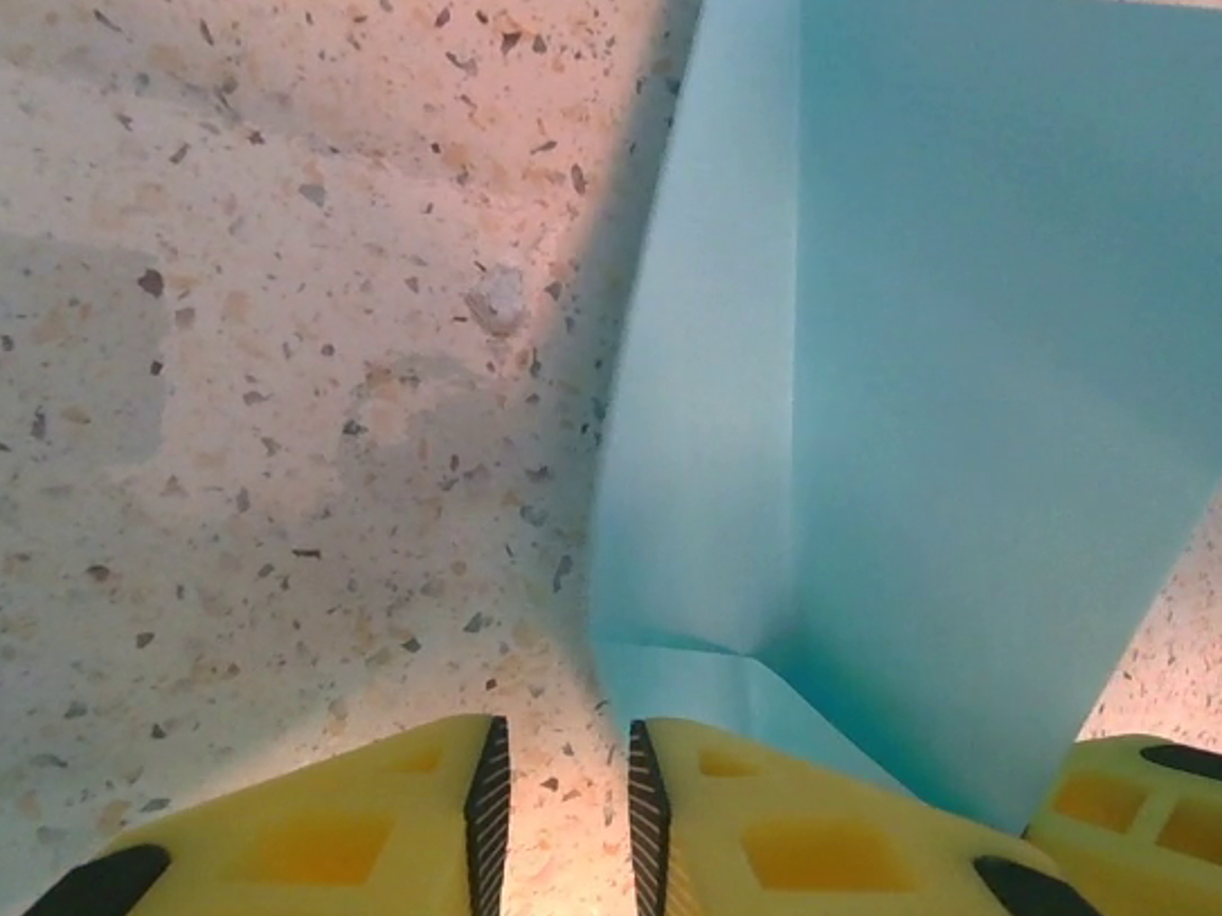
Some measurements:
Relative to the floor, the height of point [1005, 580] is 2.8 cm.
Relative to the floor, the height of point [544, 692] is 0.0 cm.
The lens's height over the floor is 9.9 cm.
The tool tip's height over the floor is 2.3 cm.
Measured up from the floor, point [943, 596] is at 2.1 cm.
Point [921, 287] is 1.6 cm above the floor.
